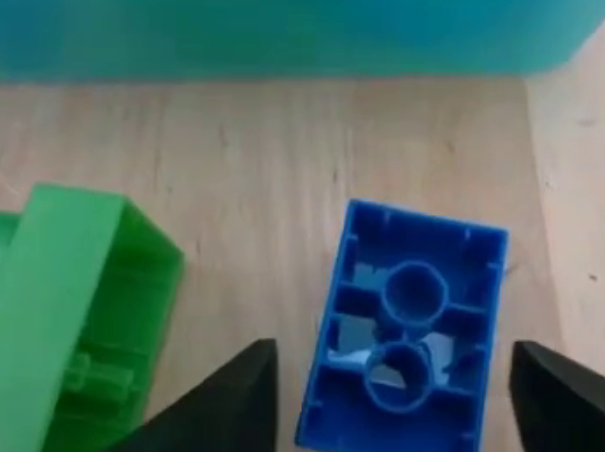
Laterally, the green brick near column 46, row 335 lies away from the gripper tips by 6 cm to the left.
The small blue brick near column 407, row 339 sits 1 cm from the gripper's fingertips.
